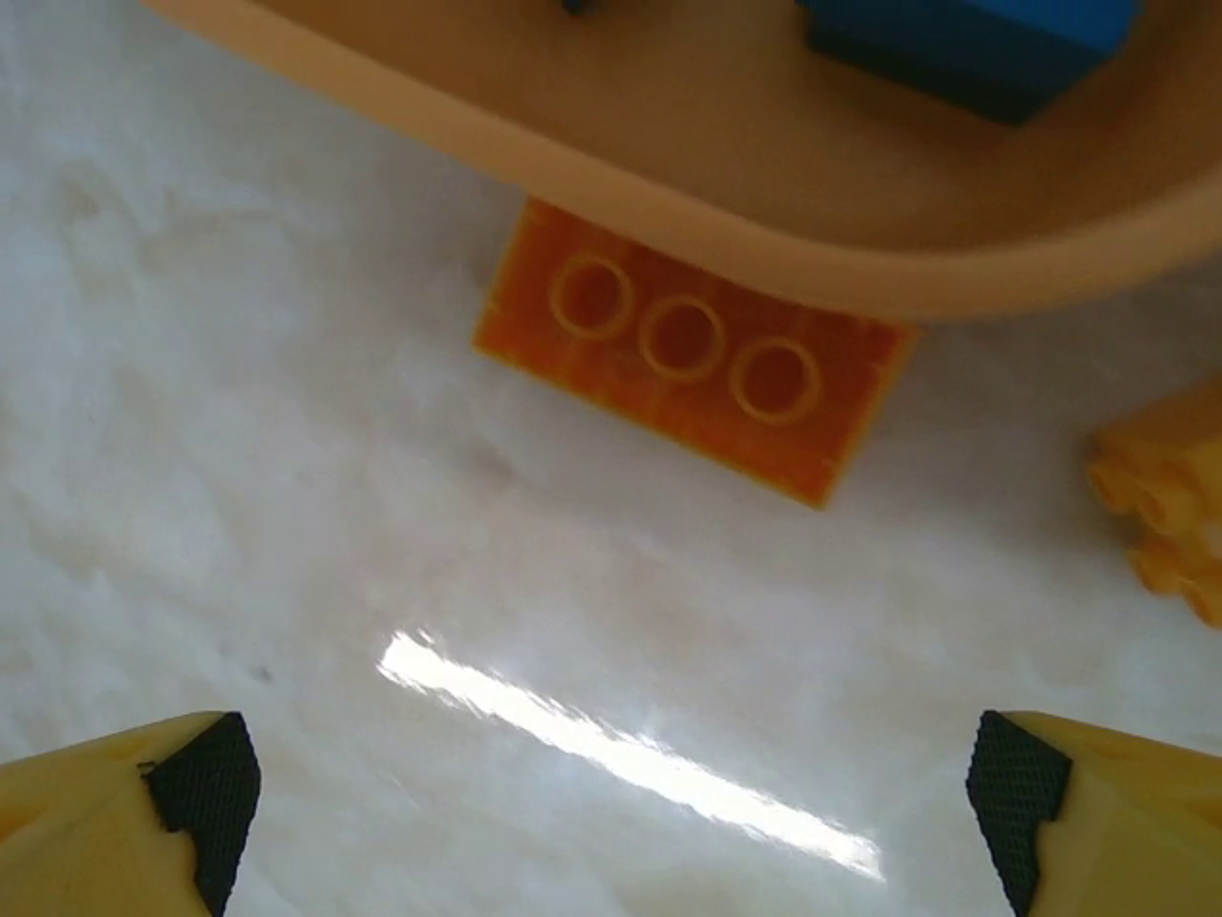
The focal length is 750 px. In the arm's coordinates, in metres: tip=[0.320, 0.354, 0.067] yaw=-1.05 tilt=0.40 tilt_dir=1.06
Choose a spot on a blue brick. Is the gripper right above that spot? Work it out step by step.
Blue brick: at (999, 58)
Spot straight below the gripper: (674, 617)
Offset right in the image: about 0.049 m
Offset up in the image: about 0.091 m
Image right, in the arm's axes = (cos(yaw), sin(yaw)) = (cos(-1.05), sin(-1.05)) = (0.498, -0.867)
Image up, in the arm's axes = (-sin(yaw), cos(yaw)) = (0.867, 0.498)
Move = offset right * image right + offset up * image up = 0.049 * (0.498, -0.867) + 0.091 * (0.867, 0.498) = (0.103, 0.003) m
Target = tip + move = (0.320, 0.354) + (0.103, 0.003) = (0.423, 0.357) m
Length of the move = sqrt(0.103^2 + 0.003^2) = 0.103 m
Lined up (within 0.02 m)? 0.103 >= 0.02, so no
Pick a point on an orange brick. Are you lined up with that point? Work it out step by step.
Orange brick: at (766, 383)
Spot straight below the gripper: (674, 617)
Offset right in the image: about 0.017 m
Offset up in the image: about 0.046 m
Image right, in the arm's axes = (cos(yaw), sin(yaw)) = (cos(-1.05), sin(-1.05)) = (0.498, -0.867)
Image up, in the arm's axes = (-sin(yaw), cos(yaw)) = (0.867, 0.498)
Move = offset right * image right + offset up * image up = 0.017 * (0.498, -0.867) + 0.046 * (0.867, 0.498) = (0.048, 0.008) m
Target = tip + move = (0.320, 0.354) + (0.048, 0.008) = (0.368, 0.362) m
Length of the move = sqrt(0.048^2 + 0.008^2) = 0.049 m
Lined up (within 0.02 m)? 0.049 >= 0.02, so no
